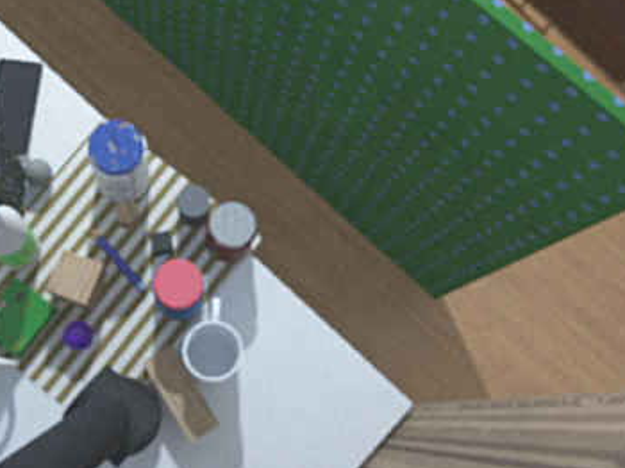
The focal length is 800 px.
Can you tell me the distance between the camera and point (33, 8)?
185.9 centimetres

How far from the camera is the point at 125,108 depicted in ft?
6.037

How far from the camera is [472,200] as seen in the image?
1366 mm

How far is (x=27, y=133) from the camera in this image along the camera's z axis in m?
1.141

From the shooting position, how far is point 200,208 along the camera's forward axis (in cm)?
110.2

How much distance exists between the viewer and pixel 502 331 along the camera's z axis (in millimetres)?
1862
